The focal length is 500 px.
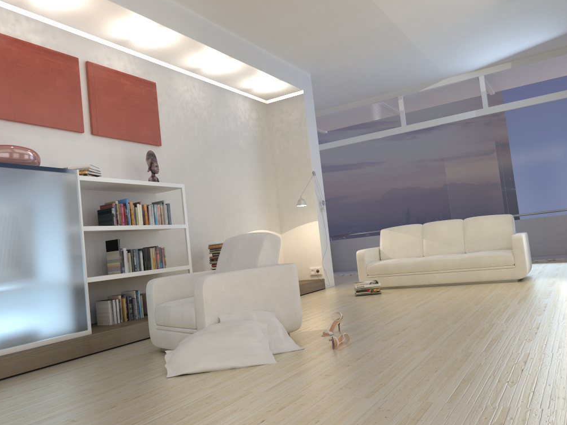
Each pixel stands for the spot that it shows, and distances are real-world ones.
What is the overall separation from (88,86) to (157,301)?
266cm

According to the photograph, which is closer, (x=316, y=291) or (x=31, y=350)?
(x=31, y=350)

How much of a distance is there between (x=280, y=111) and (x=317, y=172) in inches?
47.6

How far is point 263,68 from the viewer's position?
7.18 m

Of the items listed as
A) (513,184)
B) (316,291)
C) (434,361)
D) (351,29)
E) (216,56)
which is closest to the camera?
(434,361)

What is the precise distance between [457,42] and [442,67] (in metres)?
1.09

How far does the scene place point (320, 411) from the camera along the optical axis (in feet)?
6.95

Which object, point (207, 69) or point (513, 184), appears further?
point (513, 184)

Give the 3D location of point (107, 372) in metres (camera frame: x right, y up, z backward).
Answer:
(-1.19, -1.08, -3.39)

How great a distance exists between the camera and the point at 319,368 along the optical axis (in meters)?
2.87

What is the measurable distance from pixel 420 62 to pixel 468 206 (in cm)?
281

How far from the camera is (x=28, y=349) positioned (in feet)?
12.2

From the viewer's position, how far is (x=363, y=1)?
612cm

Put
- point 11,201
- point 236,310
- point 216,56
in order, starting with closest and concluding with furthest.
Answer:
point 236,310 → point 11,201 → point 216,56

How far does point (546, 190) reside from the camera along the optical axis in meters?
8.70

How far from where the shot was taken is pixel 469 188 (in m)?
9.35

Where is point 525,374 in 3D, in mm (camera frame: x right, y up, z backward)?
(1123, -750, -2324)

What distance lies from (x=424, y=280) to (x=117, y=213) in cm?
396

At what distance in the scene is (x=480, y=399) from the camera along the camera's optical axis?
205 centimetres

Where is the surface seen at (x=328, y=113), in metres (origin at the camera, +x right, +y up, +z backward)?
(0.96, 2.13, -10.79)

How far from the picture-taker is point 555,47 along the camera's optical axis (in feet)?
27.7

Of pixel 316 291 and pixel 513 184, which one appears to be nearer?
pixel 316 291

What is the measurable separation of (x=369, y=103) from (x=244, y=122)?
353cm
